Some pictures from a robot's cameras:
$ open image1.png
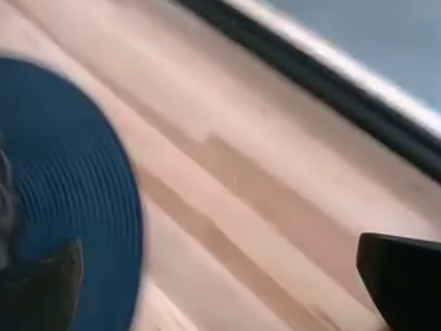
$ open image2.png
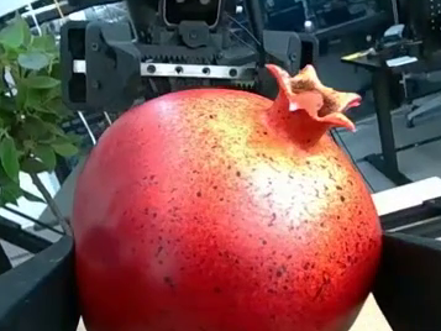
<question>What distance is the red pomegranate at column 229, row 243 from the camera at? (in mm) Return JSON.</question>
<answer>{"estimate_mm": 77}</answer>
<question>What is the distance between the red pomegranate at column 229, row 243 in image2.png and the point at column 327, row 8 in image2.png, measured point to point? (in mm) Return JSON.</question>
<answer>{"estimate_mm": 3903}</answer>
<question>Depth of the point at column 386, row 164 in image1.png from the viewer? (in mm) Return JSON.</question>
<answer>{"estimate_mm": 296}</answer>
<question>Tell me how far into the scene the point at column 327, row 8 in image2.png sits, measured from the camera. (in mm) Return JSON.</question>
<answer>{"estimate_mm": 3613}</answer>
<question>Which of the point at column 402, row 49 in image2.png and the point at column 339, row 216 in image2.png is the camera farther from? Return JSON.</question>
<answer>{"estimate": "point at column 402, row 49 in image2.png"}</answer>
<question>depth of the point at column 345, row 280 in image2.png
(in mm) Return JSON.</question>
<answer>{"estimate_mm": 83}</answer>
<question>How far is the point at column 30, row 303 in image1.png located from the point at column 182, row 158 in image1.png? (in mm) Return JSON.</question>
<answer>{"estimate_mm": 244}</answer>
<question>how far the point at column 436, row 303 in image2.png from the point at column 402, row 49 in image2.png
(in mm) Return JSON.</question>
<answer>{"estimate_mm": 2696}</answer>
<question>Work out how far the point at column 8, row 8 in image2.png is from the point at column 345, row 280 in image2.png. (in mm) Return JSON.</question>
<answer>{"estimate_mm": 3946}</answer>
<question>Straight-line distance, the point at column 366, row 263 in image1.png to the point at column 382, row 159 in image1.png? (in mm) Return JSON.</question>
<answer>{"estimate_mm": 207}</answer>
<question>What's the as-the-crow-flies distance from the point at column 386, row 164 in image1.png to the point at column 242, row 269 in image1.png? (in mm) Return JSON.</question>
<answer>{"estimate_mm": 127}</answer>
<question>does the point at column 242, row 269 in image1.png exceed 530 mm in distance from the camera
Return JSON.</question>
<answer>{"estimate": false}</answer>
